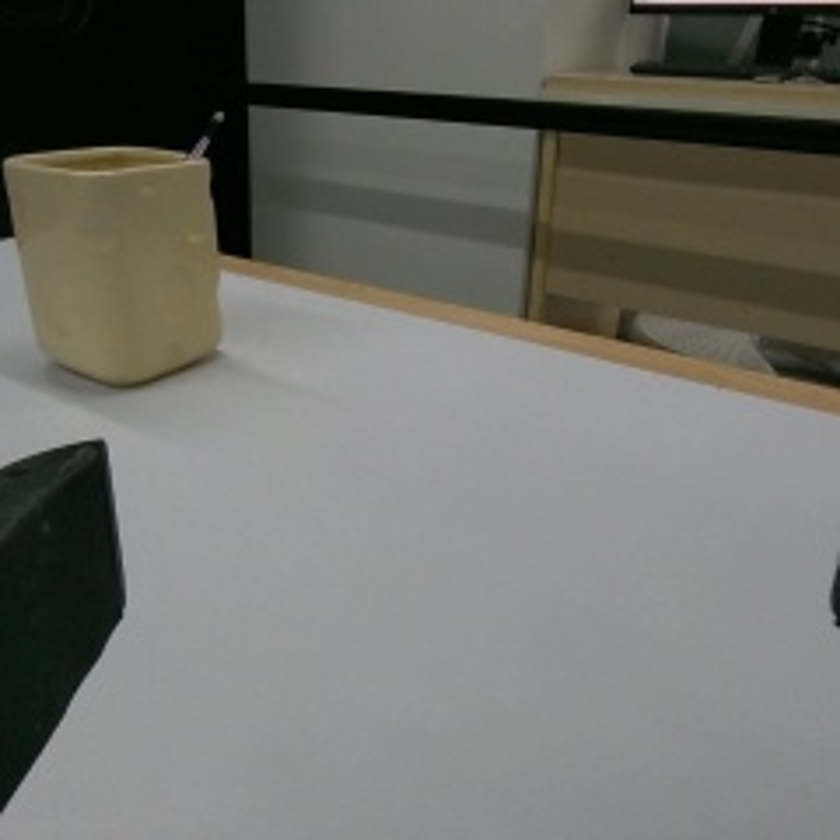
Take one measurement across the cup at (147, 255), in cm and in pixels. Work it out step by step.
Physical size ≈ 9.8 cm
Edges: (26, 281), (215, 241)
Apparent size = √((215 - 26)² + (281 - 241)²) = 193 px
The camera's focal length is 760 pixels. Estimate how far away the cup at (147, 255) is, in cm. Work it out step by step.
Distance = focal length · physical size / apparent size = 760 · 9.8 / 193 = 38.6 cm
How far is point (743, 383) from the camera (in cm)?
47.6
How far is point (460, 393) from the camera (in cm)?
40.5
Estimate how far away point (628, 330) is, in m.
2.081
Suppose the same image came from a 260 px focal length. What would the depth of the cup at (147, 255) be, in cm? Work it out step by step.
Distance = focal length · physical size / apparent size = 260 · 9.8 / 193 = 13.2 cm
